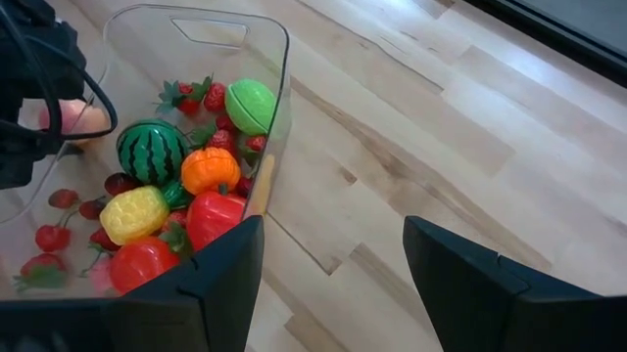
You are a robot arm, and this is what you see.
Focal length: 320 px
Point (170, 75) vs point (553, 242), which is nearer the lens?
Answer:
Going with point (553, 242).
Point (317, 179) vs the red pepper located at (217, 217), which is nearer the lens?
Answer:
Going with the red pepper located at (217, 217).
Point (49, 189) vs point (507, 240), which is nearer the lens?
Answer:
Going with point (507, 240).
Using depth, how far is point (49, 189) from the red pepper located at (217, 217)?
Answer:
About 22.2 centimeters.
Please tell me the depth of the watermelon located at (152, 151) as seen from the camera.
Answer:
The depth is 28.2 centimeters.
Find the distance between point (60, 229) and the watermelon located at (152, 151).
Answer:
Looks like 13.0 centimeters.
